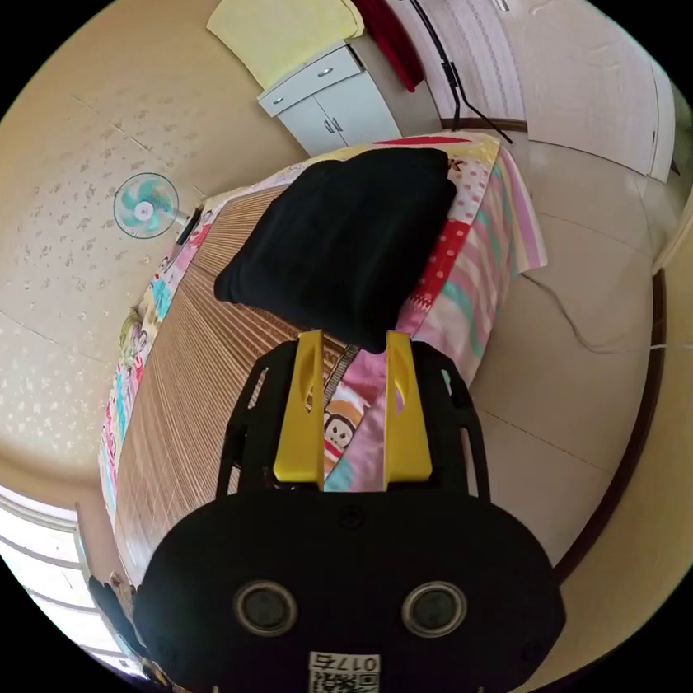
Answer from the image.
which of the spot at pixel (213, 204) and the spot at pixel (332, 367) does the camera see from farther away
spot at pixel (213, 204)
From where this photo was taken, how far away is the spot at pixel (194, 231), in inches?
33.1
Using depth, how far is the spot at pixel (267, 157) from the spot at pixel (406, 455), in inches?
71.2
